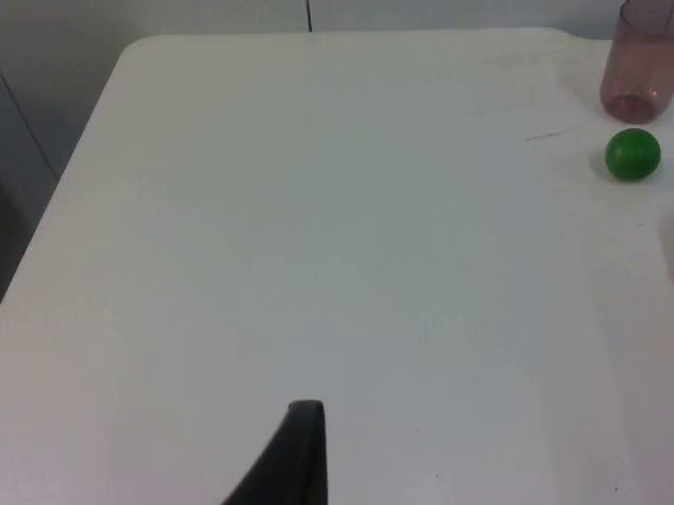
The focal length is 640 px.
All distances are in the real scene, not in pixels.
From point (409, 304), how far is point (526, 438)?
132mm

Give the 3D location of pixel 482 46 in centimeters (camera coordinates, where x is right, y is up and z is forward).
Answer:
(16.4, 25.1, 75.1)

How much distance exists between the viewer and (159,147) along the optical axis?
2.167 ft

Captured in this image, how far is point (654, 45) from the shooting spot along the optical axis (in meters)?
0.570

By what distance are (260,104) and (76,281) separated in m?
0.281

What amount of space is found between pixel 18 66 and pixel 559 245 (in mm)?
767

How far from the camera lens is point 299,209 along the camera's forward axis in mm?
585

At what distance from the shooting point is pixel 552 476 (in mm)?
406

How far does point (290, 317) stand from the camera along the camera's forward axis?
19.72 inches

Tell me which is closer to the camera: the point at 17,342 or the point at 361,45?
the point at 17,342

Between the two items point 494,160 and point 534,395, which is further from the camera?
point 494,160

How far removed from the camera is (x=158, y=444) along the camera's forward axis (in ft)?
1.431

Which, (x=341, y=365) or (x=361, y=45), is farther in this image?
(x=361, y=45)

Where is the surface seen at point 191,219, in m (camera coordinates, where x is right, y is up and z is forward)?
(-0.136, 0.041, 0.585)

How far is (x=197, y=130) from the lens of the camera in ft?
2.219

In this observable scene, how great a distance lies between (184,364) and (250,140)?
0.272 m

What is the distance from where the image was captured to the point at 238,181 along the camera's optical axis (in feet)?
2.023

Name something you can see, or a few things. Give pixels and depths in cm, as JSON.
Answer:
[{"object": "green ball", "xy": [632, 155], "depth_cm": 56.5}]
